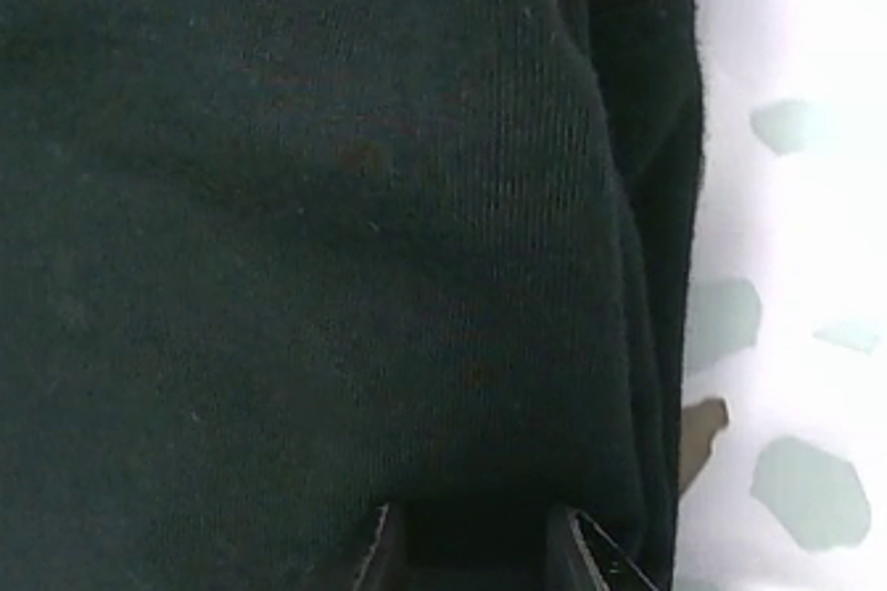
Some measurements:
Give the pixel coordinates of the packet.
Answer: Not in view
If the hand keeps moving straight where it points, how far until the fingertips are level with the black t-shirt at (x=93, y=151)?
Answer: 0.035m
